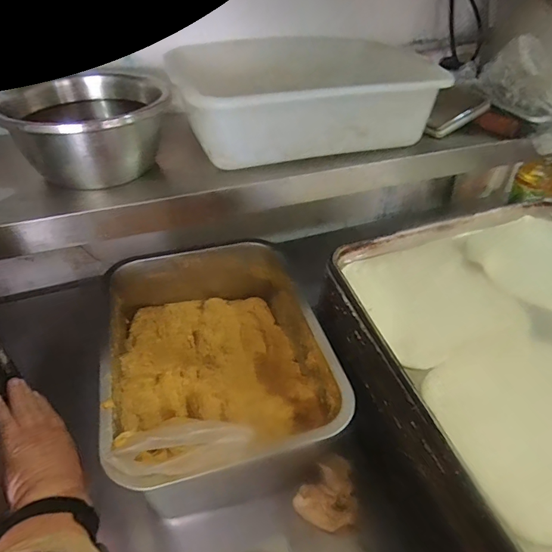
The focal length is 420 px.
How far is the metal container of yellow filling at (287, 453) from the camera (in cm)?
56.2
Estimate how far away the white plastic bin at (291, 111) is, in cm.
59.2
